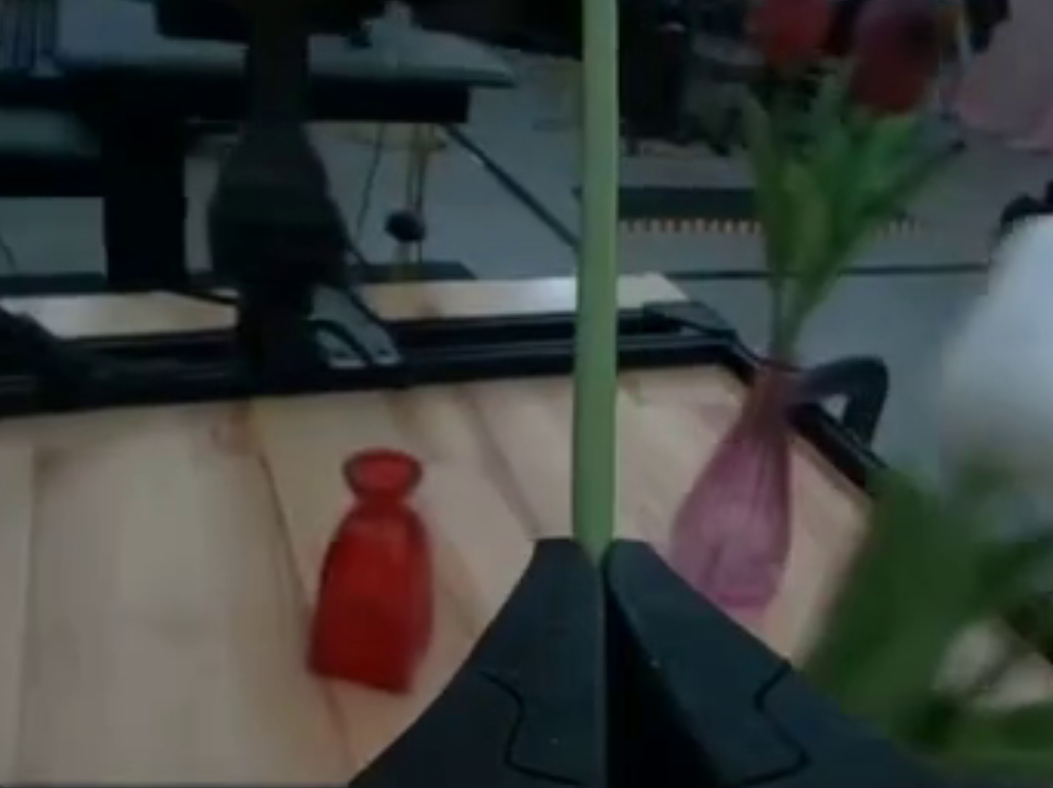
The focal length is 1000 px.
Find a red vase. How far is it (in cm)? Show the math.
Location: (377, 580)
Edge pixels: (363, 680), (399, 452)
Size in pixels = √((399 - 363)² + (680 - 452)²) = 231 px
Physical size ≈ 11.2 cm
Depth = focal length × physical size / size in pixels = 1000 × 11.2 / 231 = 48.5 cm
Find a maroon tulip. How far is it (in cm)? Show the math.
Location: (897, 38)
Edge pixels: (854, 46), (940, 54)
Size in pixels = √((940 - 854)² + (54 - 46)²) = 86 px
Physical size ≈ 3.2 cm
Depth = focal length × physical size / size in pixels = 1000 × 3.2 / 86 = 37.2 cm
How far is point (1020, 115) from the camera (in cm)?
473.1
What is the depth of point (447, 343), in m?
0.772
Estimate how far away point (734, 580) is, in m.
0.558
